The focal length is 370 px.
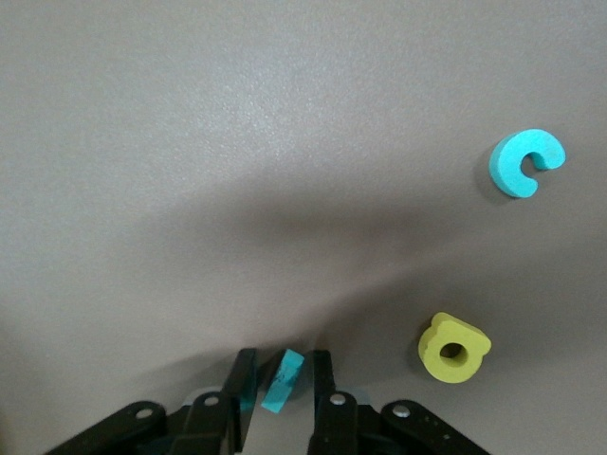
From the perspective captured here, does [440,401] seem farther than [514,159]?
Yes

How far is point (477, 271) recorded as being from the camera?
0.149m

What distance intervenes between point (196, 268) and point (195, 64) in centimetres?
7.9

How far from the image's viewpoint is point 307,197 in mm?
145

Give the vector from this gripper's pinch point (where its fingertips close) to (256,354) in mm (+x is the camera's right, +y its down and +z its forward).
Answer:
(-11, -10, -9)

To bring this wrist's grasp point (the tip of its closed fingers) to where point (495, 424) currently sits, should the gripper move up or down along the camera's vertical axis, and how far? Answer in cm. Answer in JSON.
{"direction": "down", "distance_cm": 2.2}

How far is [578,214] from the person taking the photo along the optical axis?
14.6 cm

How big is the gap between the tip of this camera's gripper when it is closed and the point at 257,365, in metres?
0.015

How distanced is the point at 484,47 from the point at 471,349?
0.117 meters

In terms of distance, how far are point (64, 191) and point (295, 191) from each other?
0.302 ft

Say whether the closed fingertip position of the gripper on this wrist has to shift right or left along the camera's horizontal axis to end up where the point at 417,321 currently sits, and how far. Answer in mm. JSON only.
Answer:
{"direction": "right", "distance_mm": 57}

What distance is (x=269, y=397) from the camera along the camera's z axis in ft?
0.497

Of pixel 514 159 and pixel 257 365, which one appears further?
pixel 257 365

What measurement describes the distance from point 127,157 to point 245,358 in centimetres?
9.3

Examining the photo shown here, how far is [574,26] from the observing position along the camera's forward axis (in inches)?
5.32

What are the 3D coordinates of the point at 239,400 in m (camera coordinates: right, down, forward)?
(-0.023, 0.058, 0.127)

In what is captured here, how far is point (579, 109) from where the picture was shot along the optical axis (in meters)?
0.140

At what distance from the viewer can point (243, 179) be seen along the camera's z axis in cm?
14.4

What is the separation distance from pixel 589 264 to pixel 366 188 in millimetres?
97

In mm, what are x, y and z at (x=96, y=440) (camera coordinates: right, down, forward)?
(-56, 55, 96)

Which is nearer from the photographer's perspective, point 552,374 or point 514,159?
point 514,159

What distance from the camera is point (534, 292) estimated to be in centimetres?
15.1

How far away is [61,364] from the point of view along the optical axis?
0.156 meters

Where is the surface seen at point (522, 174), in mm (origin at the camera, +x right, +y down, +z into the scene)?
(81, -21, 137)

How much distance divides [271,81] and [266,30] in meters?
0.018
